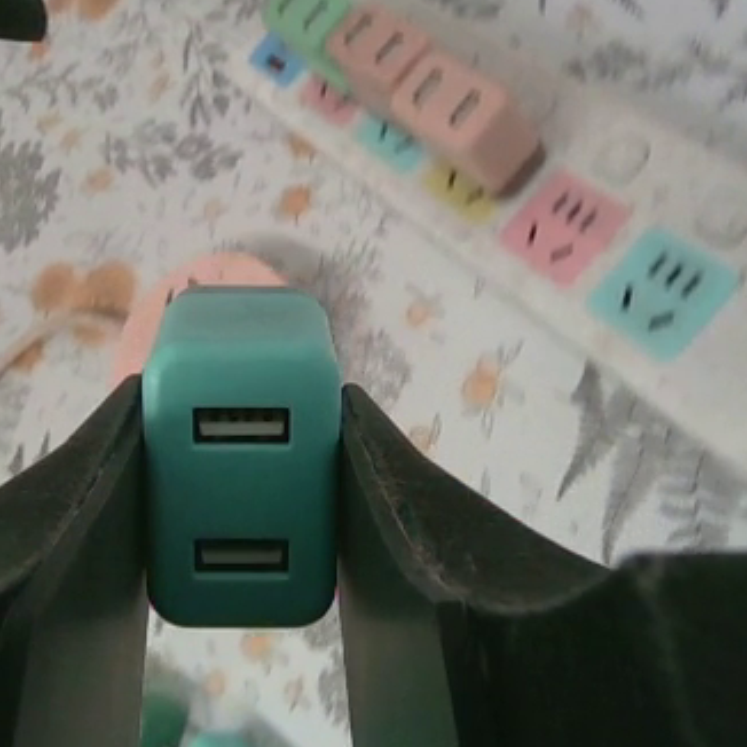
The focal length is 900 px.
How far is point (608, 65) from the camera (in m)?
0.360
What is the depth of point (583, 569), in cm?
7.1
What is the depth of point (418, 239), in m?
0.380
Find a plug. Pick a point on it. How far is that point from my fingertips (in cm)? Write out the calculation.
Where the fingertips would meet: pixel (246, 401), depth ≈ 14.9 cm
Plug: pixel (239, 461), depth ≈ 11.6 cm
Ahead = object depth − fingertip depth = 11.6 − 14.9 = -3.3 cm
Right of the fingertips ≈ 0.0 cm
Down from the fingertips ≈ 0.3 cm
Straight-line distance = √(ahead² + right² + down²) = √((-3.3)² + 0.0² + 0.3²) = 3.3 cm
